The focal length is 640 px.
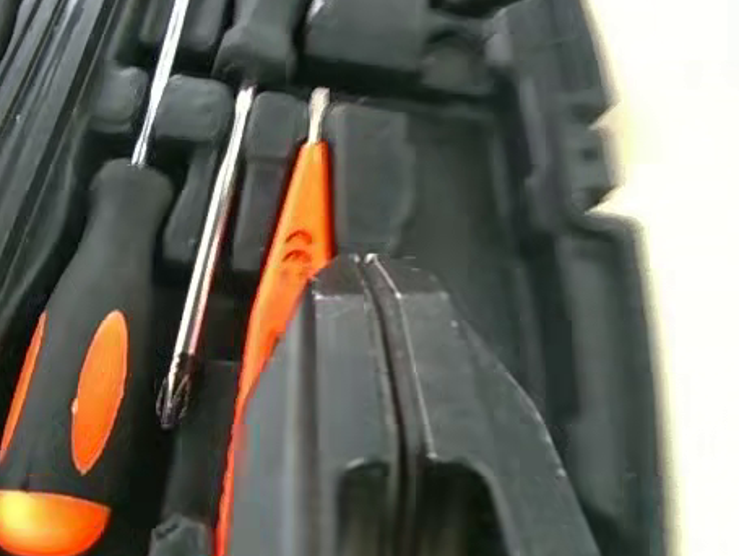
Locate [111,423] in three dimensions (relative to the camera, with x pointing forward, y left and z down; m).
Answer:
(0.118, 0.049, 0.027)

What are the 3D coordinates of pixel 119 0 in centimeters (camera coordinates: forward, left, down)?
(16.7, 6.9, -7.7)

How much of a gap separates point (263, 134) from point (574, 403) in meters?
0.094

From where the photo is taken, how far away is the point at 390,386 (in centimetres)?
6.4

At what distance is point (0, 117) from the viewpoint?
13.8cm

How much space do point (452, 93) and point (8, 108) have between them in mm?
119

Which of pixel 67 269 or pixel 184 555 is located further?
pixel 67 269

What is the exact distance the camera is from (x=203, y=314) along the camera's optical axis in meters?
0.138

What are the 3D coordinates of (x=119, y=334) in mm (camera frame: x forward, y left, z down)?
(125, 50, 11)

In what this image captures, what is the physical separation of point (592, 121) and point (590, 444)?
0.087m

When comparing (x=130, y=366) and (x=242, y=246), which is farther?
(x=242, y=246)

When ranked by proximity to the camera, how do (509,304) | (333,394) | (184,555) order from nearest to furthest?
(333,394) → (184,555) → (509,304)

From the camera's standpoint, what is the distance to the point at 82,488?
112 millimetres

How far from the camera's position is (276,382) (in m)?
0.064

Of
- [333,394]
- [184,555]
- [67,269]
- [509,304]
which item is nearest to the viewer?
[333,394]

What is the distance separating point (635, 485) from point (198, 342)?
90 mm

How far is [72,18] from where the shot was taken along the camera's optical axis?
0.515 ft

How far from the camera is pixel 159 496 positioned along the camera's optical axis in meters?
0.122

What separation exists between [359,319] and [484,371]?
0.045 ft

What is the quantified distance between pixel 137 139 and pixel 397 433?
12.2cm

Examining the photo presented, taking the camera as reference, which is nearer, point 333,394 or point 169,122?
point 333,394

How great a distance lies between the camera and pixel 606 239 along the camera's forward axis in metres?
0.154

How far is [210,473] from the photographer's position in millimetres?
123
